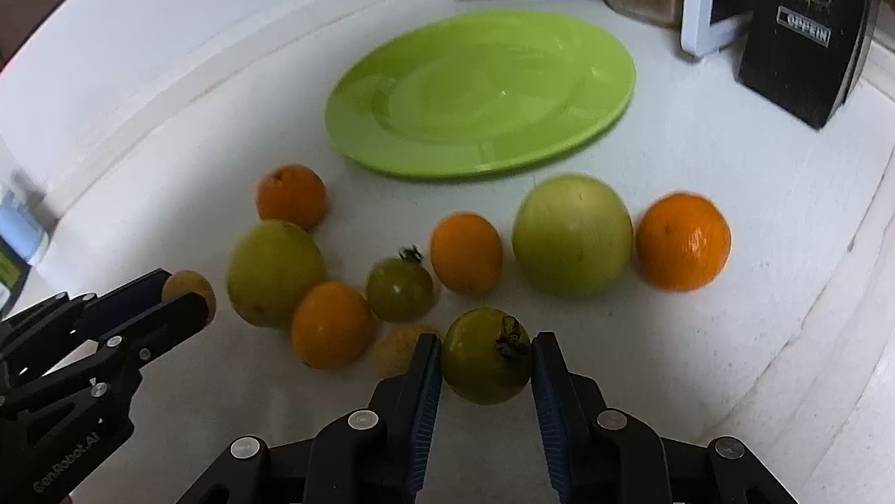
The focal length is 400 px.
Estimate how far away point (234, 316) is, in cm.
18.8
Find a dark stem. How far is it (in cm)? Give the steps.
Location: (514, 340)
Endpoints: (501, 319), (518, 361)
Size in the image = sqrt((518 - 501)**2 + (361 - 319)**2) = 45 px
Real size ~ 1.3 cm
Depth = focal length * real size / size in the image = 400 * 1.3 / 45 = 11.6 cm
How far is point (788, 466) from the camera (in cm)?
10.3
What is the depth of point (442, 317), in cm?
17.2
